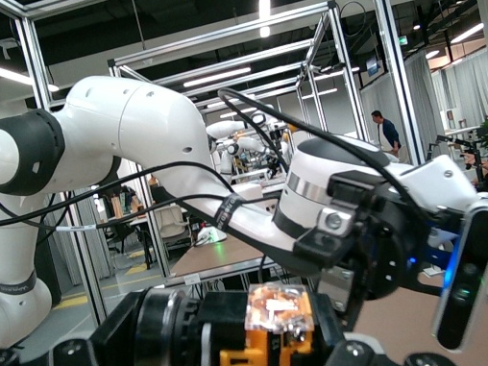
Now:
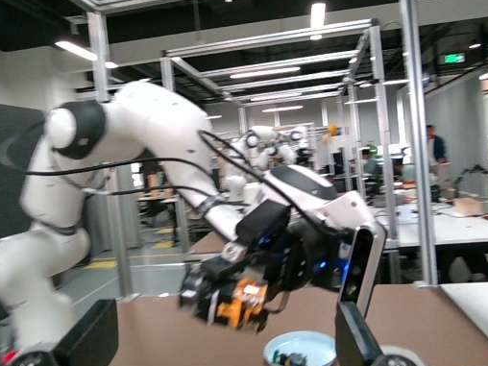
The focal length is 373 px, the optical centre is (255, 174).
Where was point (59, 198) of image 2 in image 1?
[4, 248]
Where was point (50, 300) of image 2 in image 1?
out of view
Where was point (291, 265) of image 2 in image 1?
moved
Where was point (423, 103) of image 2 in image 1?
[405, 77]
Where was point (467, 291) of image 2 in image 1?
hidden
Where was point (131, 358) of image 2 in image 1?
out of view
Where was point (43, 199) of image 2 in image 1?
out of view
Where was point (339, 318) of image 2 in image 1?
on the gripper
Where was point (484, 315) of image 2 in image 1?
out of view
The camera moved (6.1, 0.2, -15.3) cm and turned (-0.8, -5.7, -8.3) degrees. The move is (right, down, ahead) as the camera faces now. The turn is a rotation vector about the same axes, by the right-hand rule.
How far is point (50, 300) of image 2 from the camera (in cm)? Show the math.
In image 1: out of view, so can't triangulate
Estimated depth ≈ 78.0 cm
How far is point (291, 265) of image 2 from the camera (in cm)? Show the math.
In image 1: it moved, so can't triangulate
Estimated depth ≈ 42.2 cm
